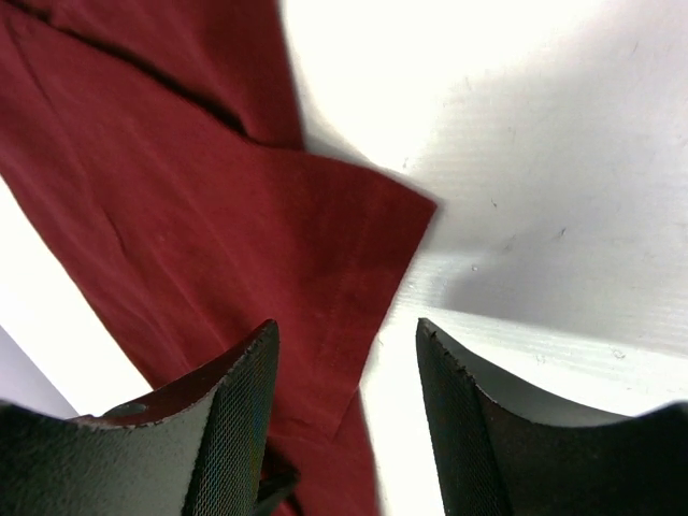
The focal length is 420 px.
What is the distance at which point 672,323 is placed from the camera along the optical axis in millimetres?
115

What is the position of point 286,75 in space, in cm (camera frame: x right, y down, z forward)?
(-2.0, -5.8, 12.9)

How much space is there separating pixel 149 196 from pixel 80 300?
0.739 feet

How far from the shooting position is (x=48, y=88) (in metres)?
0.180

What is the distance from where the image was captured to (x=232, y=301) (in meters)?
0.212

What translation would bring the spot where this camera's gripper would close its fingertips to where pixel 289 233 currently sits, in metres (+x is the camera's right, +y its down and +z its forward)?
(-0.023, -0.030, 0.013)

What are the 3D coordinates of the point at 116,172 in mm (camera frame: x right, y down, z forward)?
(-109, -43, 194)

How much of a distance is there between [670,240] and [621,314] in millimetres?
27

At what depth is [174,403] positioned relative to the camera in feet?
0.249

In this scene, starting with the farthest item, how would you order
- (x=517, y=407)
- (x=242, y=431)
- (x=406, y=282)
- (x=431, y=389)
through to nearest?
(x=406, y=282) > (x=431, y=389) > (x=242, y=431) > (x=517, y=407)

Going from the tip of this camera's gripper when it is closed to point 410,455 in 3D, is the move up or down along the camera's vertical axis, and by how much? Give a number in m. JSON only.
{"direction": "down", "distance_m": 0.086}

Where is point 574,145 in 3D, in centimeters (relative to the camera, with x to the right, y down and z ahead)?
(5.4, -2.9, 10.2)

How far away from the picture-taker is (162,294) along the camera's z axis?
237mm

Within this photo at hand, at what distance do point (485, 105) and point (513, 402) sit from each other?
0.072 metres

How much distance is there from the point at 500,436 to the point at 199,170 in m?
0.145

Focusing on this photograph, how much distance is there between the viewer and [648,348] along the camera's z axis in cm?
12.3

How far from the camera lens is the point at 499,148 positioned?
0.111m

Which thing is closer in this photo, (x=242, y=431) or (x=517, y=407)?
(x=517, y=407)

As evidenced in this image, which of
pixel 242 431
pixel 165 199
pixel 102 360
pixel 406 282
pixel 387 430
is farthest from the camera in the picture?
pixel 102 360

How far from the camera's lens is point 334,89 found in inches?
4.92

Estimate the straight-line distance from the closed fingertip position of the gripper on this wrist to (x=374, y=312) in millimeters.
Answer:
23

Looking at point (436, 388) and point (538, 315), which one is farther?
point (538, 315)

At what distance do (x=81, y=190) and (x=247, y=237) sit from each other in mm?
108

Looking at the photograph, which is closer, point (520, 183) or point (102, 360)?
point (520, 183)

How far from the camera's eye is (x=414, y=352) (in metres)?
0.176

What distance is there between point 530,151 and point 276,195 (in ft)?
0.282

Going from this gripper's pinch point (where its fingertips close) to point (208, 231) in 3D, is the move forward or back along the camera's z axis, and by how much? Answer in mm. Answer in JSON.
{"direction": "forward", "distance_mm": 39}
